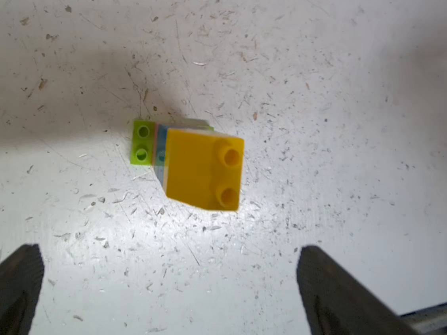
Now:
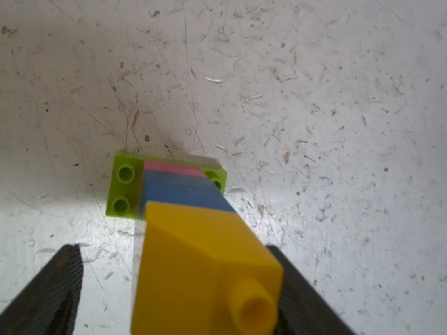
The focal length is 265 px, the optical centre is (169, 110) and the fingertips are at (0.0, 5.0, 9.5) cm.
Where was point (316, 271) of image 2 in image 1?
[282, 197]
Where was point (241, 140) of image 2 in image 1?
[222, 105]
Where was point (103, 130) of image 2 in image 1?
[123, 104]
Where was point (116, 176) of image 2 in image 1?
[136, 134]
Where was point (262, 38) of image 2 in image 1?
[231, 31]
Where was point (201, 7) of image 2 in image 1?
[187, 12]
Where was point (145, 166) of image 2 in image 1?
[157, 123]
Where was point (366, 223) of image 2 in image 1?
[315, 160]
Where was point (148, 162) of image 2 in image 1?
[158, 122]
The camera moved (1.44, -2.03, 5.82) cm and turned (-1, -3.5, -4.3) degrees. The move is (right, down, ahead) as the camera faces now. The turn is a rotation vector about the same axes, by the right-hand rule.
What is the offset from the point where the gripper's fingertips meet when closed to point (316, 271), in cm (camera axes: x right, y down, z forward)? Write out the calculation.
Same point in image 1: (282, 197)
Lens distortion: small
Without the rotation = (282, 197) rotated by (1, 3.5, 4.3) degrees = (294, 203)
Disparity in y = 203 - 271 = -68 px
Pixels from centre = 203 - 110 = 93 px
Depth = (focal length * move down - pixels from centre * move ahead) / disparity = (265 * (-2.03) - 93 * 5.82) / (-68) = (-537.95 - 541.26) / (-68) = -1079.21 / (-68) = 15.9 cm
Right of the camera ~ 8.8 cm
Down from the camera ~ 9.0 cm
Offset = (right, down, depth) - fingertips = (8.8, 9.0, 15.9) - (0.0, 5.0, 9.5) = (8.8, 4.0, 6.4) cm
Between the fingers? no
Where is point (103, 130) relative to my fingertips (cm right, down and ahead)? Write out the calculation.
Same point in image 1: (123, 104)
Lens distortion: small
Without the rotation = (123, 104) rotated by (1, 3.5, 4.3) degrees = (140, 97)
Disparity in x = 140 - 103 = 37 px
Pixels from centre = 140 - 169 = -29 px
Depth = (focal length * move right - pixels from centre * move ahead) / disparity = (265 * 1.44 - (-29) * 5.82) / 37 = (381.6 - (-168.78)) / 37 = 550.38 / 37 = 14.9 cm
Right of the camera = (x - centre x) * depth / focal length = (103 - 169) * 14.9 / 265 = -3.7 cm
Down from the camera = (y - centre y) * depth / focal length = (130 - 110) * 14.9 / 265 = 1.1 cm
Offset = (right, down, depth) - fingertips = (-3.7, 1.1, 14.9) - (0.0, 5.0, 9.5) = (-3.7, -3.9, 5.4) cm
Between the fingers? no
